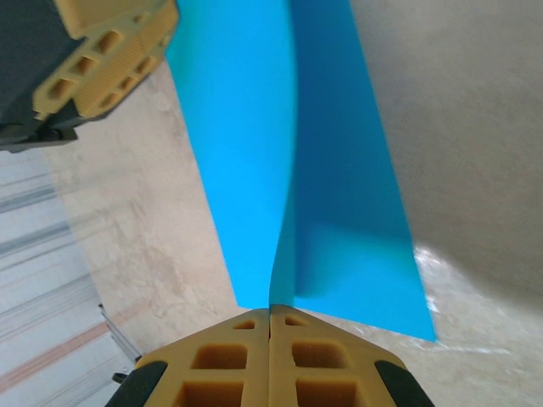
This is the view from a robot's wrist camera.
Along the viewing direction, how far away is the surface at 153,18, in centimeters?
Approximately 13.4 cm
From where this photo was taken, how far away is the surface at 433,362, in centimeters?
Approximately 10.6 cm
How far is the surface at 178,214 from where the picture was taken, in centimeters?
Approximately 21.2 cm
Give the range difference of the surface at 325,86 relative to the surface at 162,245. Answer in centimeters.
Approximately -15.8 cm
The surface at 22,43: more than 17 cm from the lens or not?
No
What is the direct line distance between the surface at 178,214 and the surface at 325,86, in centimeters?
Approximately 14.3 cm
